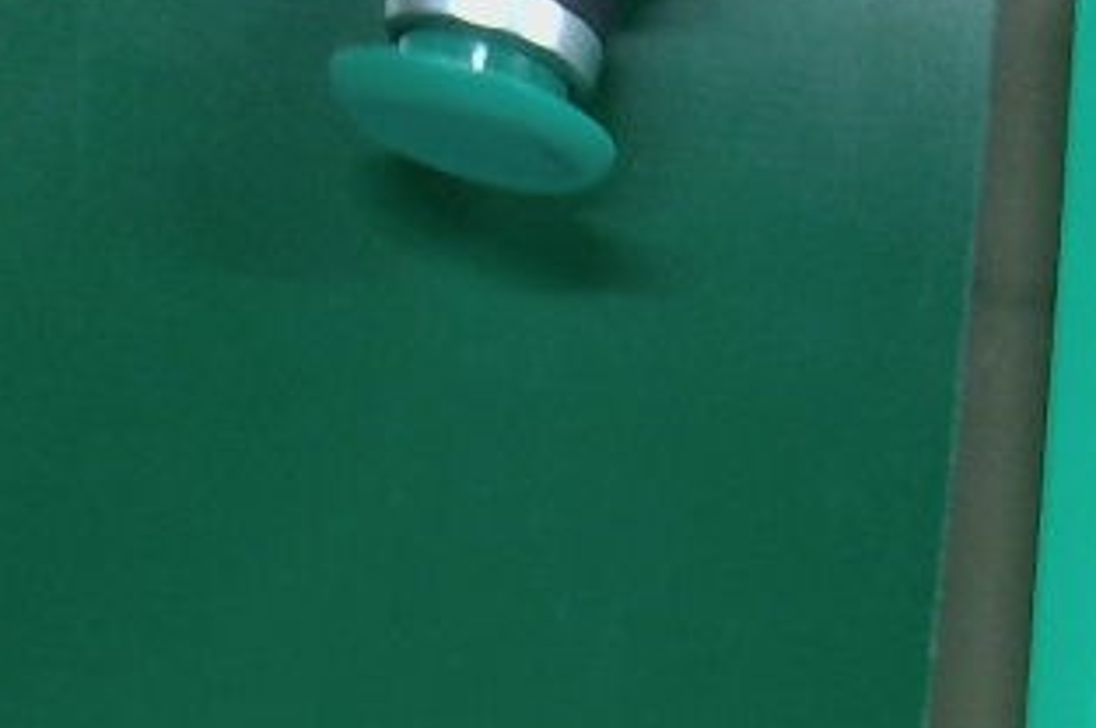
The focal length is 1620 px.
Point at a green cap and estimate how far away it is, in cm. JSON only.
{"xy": [467, 103], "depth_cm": 21.0}
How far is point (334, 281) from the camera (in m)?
0.233
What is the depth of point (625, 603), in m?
0.243
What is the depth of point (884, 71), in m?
0.236
